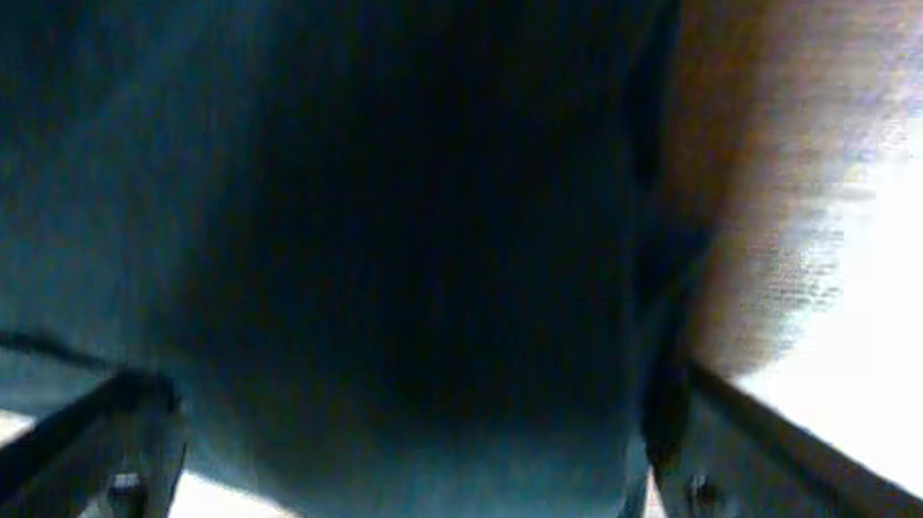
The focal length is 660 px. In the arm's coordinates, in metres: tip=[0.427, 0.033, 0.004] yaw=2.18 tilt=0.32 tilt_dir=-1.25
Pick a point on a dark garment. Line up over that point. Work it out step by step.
Dark garment: at (206, 131)
Spot straight below the gripper: (413, 463)
Gap right in the picture ≈ -0.033 m
Gap up in the picture ≈ 0.045 m
Picture right, in the arm's axes = (cos(yaw), sin(yaw)) = (cos(2.18), sin(2.18)) = (-0.572, 0.820)
Picture up, in the arm's axes = (-sin(yaw), cos(yaw)) = (-0.820, -0.572)
Move = gap right · picture right + gap up · picture up = -0.033 · (-0.572, 0.820) + 0.045 · (-0.820, -0.572) = (-0.018, -0.053) m
Target = tip + move = (0.427, 0.033) + (-0.018, -0.053) = (0.409, -0.020) m
Distance to move = √((-0.018)² + (-0.053)²) = 0.056 m
Lined up to begin with (within 0.02 m)? 0.056 ≥ 0.02, so no
